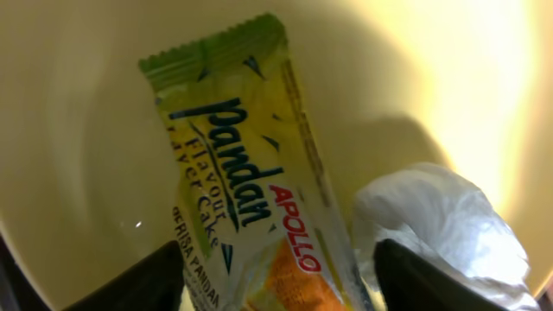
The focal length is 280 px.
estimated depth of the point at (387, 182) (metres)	0.078
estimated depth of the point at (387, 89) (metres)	0.097
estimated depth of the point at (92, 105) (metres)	0.079
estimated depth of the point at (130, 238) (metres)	0.091
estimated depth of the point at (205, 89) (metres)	0.079
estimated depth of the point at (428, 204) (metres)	0.072
